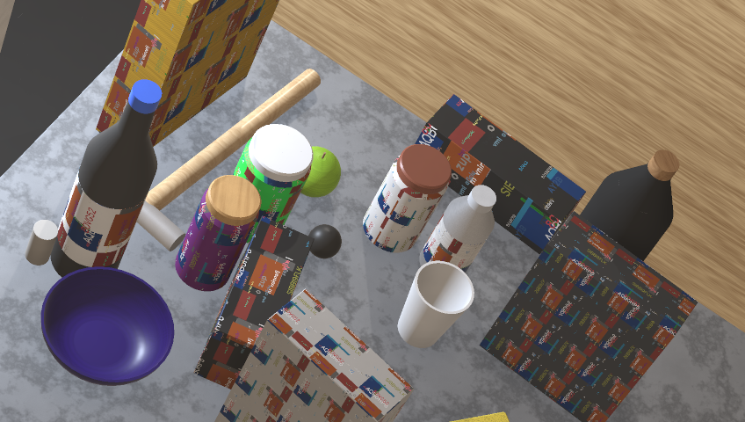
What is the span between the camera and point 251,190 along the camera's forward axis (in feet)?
7.335

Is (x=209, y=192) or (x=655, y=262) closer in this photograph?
(x=209, y=192)

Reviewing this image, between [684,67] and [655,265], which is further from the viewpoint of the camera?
[655,265]

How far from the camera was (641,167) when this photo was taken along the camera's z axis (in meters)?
2.247

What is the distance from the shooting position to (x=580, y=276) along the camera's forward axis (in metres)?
2.239

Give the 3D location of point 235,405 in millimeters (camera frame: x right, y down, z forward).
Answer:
(-143, 203, 2166)

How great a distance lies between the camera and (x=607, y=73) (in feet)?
9.401

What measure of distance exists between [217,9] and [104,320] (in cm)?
35.8

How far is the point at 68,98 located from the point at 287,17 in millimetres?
386

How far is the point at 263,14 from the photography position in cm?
239.8

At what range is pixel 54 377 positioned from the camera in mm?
2194

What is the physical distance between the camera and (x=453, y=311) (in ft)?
7.539

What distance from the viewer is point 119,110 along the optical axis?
2.353m

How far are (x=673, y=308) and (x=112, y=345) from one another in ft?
1.987

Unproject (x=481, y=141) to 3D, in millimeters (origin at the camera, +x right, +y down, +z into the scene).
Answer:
(131, -83, 2487)

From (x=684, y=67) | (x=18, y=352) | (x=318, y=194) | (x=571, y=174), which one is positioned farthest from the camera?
(x=571, y=174)

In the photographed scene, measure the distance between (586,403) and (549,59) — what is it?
2.273ft
